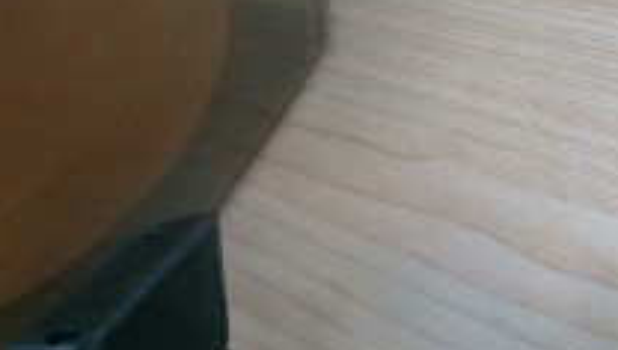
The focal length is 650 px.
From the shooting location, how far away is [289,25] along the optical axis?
172 millimetres

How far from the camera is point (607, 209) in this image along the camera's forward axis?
0.142 meters

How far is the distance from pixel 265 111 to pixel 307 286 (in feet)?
0.174

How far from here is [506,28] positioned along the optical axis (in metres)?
0.192

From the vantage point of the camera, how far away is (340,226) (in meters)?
0.154

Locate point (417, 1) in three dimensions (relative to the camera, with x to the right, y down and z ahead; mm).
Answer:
(35, -56, 209)

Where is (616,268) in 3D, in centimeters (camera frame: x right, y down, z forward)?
(6.7, 2.0, 13.1)

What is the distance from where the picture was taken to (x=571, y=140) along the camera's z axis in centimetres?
15.8

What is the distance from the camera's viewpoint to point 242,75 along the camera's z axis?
6.31 inches

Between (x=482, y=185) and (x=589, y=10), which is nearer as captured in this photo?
(x=482, y=185)

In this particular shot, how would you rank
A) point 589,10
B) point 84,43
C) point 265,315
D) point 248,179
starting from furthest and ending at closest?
point 589,10
point 248,179
point 265,315
point 84,43

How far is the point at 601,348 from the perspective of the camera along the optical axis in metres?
0.120

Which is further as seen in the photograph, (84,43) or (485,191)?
(485,191)

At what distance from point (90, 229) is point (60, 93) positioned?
2.5 centimetres

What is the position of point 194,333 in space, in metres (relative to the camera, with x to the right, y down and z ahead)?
(-0.015, 0.021, 0.089)

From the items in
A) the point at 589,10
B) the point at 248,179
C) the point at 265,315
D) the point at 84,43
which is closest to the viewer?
the point at 84,43

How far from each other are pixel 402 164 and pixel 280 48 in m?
0.043

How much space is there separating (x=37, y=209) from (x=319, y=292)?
57mm

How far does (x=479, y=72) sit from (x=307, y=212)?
66 mm

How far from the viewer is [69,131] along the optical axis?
122 mm

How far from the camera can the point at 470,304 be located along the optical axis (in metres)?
0.133

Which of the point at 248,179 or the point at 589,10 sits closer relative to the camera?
the point at 248,179

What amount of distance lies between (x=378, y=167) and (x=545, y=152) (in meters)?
0.042
